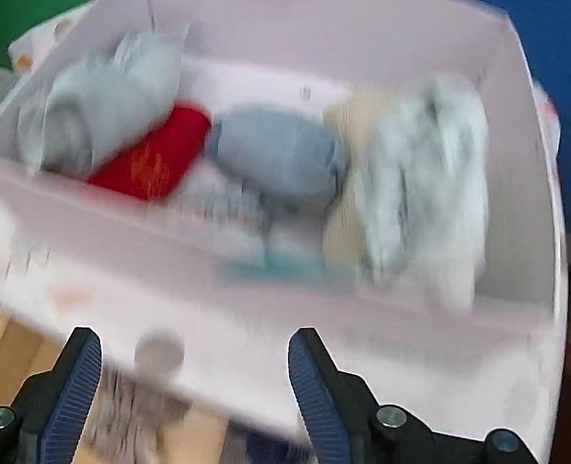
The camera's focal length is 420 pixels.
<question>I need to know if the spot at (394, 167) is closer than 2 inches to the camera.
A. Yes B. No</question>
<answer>B</answer>
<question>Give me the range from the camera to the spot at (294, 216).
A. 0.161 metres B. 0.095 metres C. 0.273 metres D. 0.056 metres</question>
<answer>C</answer>
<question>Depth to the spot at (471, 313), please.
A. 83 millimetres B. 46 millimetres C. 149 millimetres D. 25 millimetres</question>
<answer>C</answer>
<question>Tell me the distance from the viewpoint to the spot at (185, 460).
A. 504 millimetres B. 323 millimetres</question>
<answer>B</answer>
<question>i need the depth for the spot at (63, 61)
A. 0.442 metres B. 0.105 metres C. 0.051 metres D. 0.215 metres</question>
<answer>D</answer>
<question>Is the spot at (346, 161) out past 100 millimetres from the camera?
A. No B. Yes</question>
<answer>B</answer>
